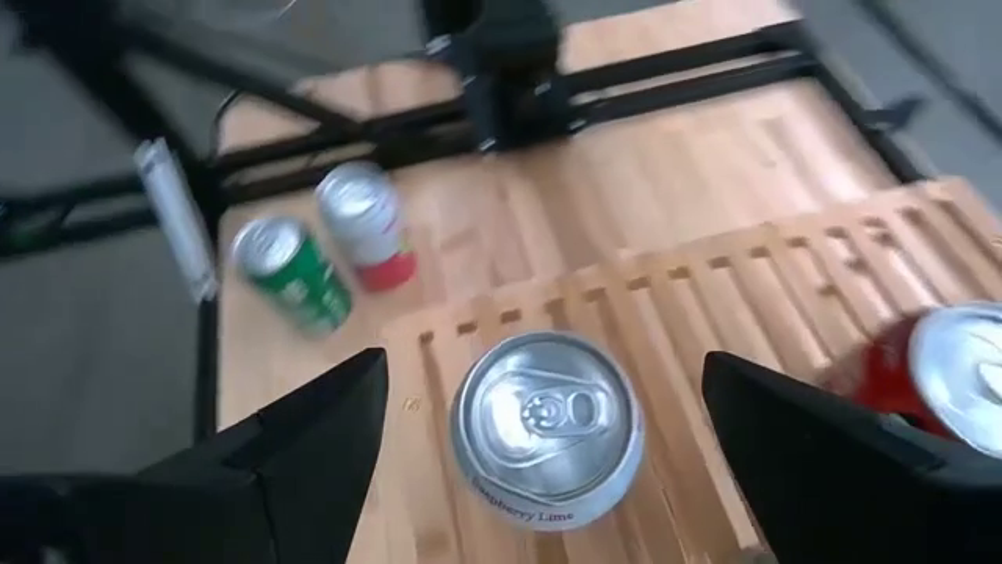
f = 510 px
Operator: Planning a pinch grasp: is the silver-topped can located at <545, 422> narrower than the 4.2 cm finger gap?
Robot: No.
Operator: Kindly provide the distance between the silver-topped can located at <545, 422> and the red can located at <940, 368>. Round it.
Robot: About 13 cm.
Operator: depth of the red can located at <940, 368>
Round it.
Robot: About 16 cm.
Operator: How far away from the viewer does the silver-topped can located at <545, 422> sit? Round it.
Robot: About 16 cm.
